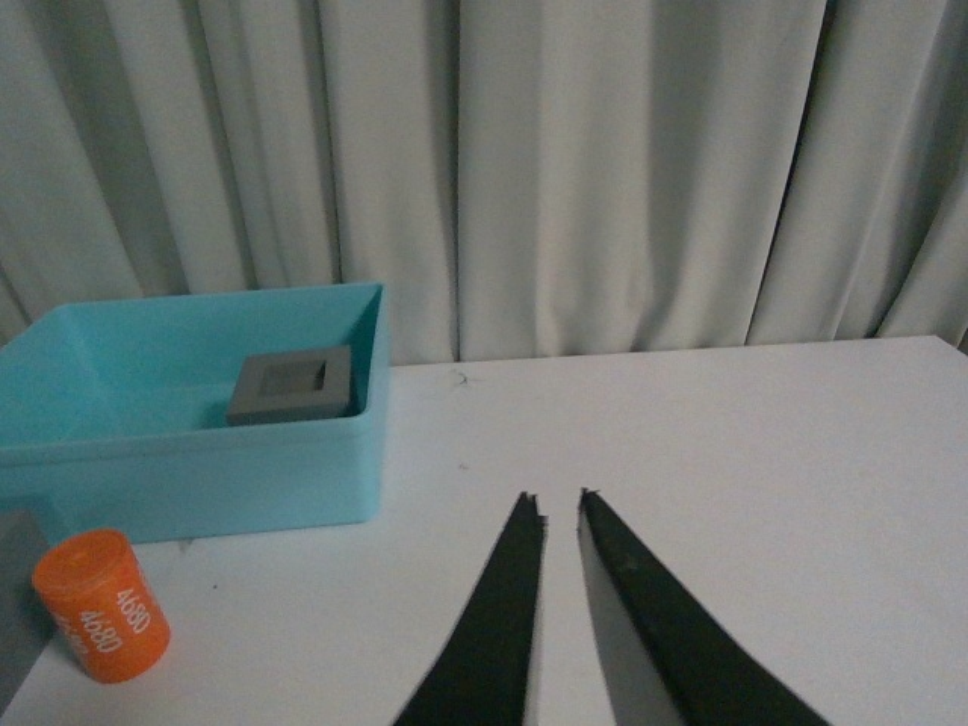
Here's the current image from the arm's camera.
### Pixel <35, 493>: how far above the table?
About 0.061 m.

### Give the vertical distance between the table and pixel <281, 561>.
About 0.000 m.

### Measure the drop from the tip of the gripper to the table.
About 0.268 m.

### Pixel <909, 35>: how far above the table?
About 0.303 m.

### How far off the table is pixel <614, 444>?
About 0.000 m.

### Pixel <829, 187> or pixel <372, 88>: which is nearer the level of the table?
Pixel <829, 187>.

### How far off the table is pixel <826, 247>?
About 0.120 m.

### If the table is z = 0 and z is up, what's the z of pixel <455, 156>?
About 0.214 m.

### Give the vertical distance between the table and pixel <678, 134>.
About 0.228 m.

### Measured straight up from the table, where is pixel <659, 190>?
About 0.174 m.

